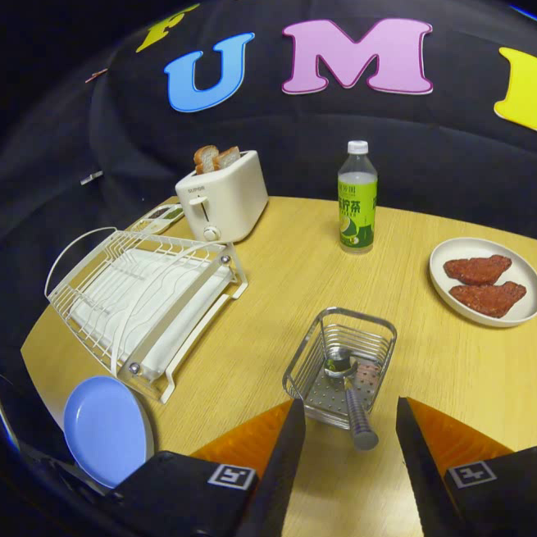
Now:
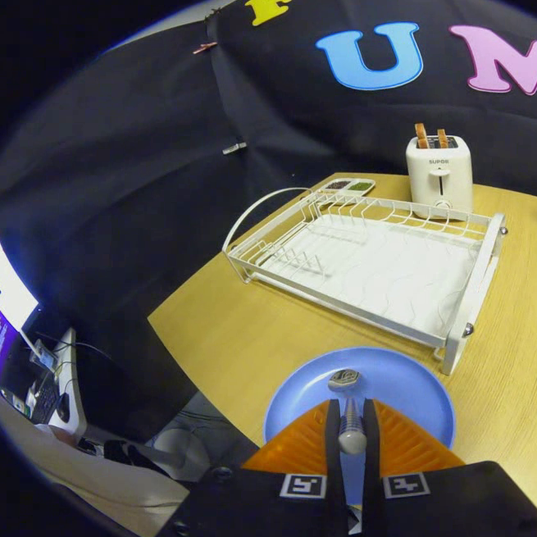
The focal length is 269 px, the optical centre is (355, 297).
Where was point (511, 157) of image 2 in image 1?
[322, 161]
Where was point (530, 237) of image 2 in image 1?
[301, 253]
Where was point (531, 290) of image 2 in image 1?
[265, 319]
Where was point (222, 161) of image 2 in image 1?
[81, 193]
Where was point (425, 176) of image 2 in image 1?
[188, 205]
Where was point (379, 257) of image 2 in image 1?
[146, 292]
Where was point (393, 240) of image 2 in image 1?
[162, 273]
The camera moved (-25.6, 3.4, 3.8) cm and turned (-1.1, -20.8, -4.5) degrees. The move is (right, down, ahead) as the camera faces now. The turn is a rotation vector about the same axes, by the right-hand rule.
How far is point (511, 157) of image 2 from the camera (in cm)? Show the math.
In image 1: (322, 161)
Lens distortion: too large to triangulate
Estimated depth ≈ 53.5 cm
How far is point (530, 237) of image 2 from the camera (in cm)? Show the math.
In image 1: (301, 253)
Lens distortion: too large to triangulate
Estimated depth ≈ 42.8 cm
